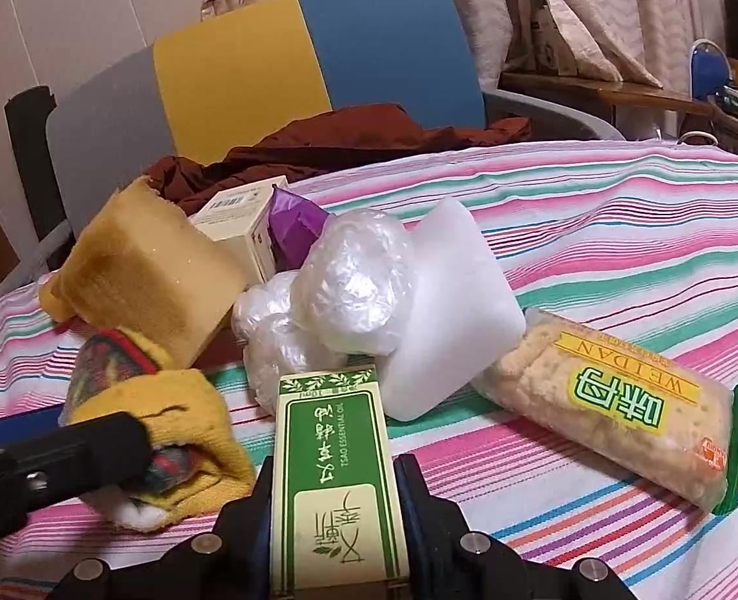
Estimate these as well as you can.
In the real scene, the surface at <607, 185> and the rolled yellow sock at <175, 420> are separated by 13.8 inches, point to point.
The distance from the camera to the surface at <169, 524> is 4.3 inches.
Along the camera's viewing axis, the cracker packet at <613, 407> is 4.1 inches out.
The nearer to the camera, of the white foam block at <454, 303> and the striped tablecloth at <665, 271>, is the white foam block.
